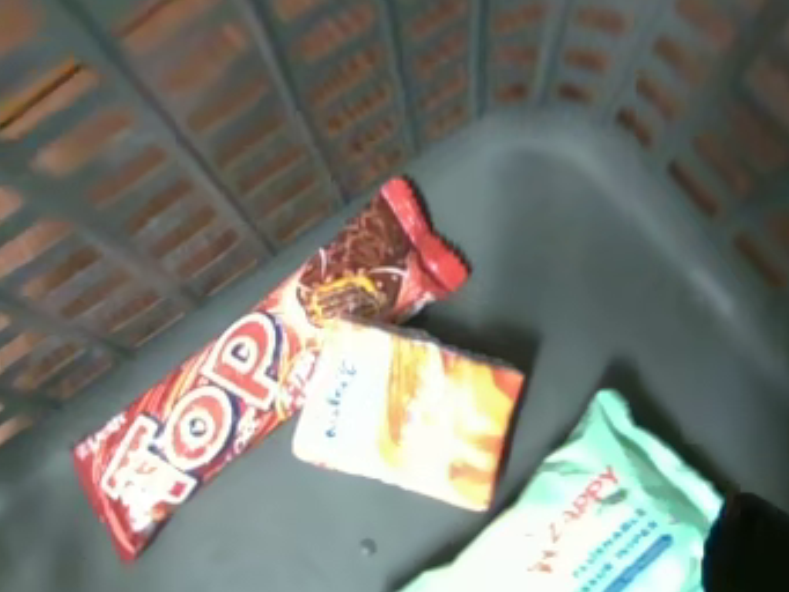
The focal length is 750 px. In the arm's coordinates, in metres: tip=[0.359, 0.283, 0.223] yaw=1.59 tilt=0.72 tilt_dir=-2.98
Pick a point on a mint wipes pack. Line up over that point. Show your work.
Mint wipes pack: at (565, 560)
Where the gripper would land: (398, 491)
Gap right in the picture ≈ 0.056 m
Gap up in the picture ≈ -0.021 m
Picture right, in the arm's axes = (cos(yaw), sin(yaw)) = (cos(1.59), sin(1.59)) = (-0.019, 1.000)
Picture up, in the arm's axes = (-sin(yaw), cos(yaw)) = (-1.000, -0.019)
Move = gap right × picture right + gap up × picture up = 0.056 × (-0.019, 1.000) + (-0.021) × (-1.000, -0.019) = (0.020, 0.056) m
Goal = tip + move = (0.359, 0.283) + (0.020, 0.056) = (0.379, 0.339) m
Distance to move = √(0.020² + 0.056²) = 0.059 m
Lined up already (within 0.02 m)? 0.059 ≥ 0.02, so no
